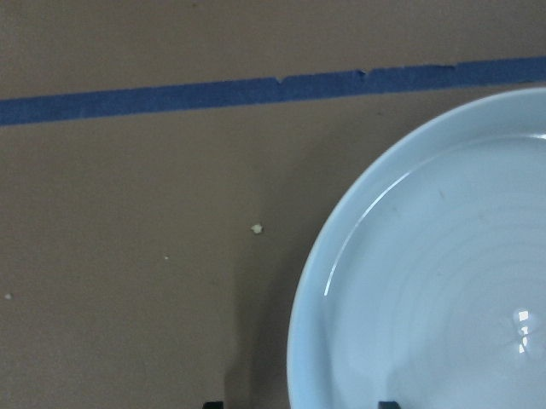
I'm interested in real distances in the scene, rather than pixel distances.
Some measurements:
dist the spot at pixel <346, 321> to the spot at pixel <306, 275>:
24mm.
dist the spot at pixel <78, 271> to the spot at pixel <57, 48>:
88mm.
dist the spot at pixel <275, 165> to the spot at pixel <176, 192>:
41mm.
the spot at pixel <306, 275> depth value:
145mm.
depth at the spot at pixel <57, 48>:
153mm.
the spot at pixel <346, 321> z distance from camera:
149mm.
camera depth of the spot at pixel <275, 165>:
158mm.
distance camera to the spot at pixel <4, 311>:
157mm.
